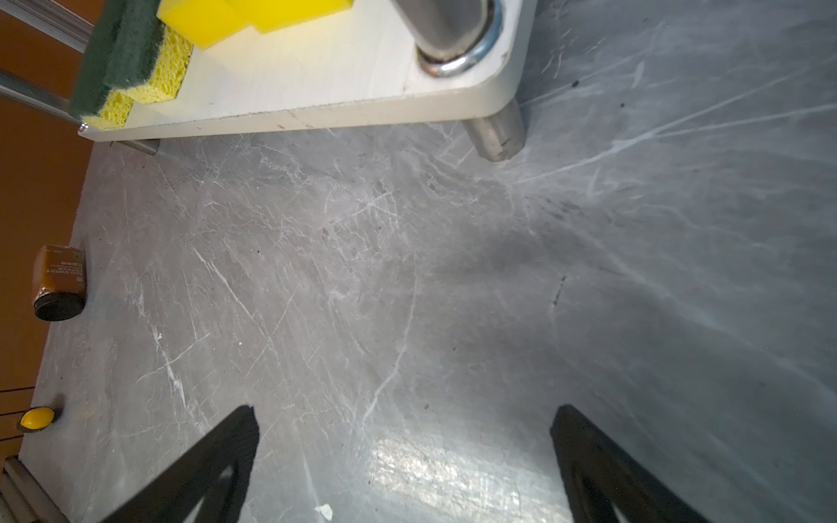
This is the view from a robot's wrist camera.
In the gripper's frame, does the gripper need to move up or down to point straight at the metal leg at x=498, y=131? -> Up
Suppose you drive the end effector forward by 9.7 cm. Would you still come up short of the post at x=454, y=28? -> No
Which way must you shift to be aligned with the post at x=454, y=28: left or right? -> Right
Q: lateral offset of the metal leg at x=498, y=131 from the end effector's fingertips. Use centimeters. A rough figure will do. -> 4 cm right
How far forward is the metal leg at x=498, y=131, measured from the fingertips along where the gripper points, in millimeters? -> Roughly 76 mm
